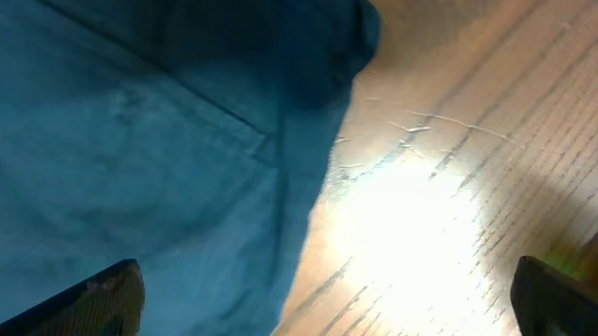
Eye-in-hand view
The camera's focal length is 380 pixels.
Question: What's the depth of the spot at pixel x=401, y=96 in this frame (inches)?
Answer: Estimated at 7.3 inches.

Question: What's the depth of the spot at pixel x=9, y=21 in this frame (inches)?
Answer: Estimated at 7.6 inches.

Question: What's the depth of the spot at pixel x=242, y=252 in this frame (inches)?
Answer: Estimated at 8.1 inches.

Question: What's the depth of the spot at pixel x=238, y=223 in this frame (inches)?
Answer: Estimated at 8.0 inches.

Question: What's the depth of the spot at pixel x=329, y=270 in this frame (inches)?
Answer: Estimated at 8.5 inches.

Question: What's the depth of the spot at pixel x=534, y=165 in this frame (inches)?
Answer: Estimated at 7.4 inches.

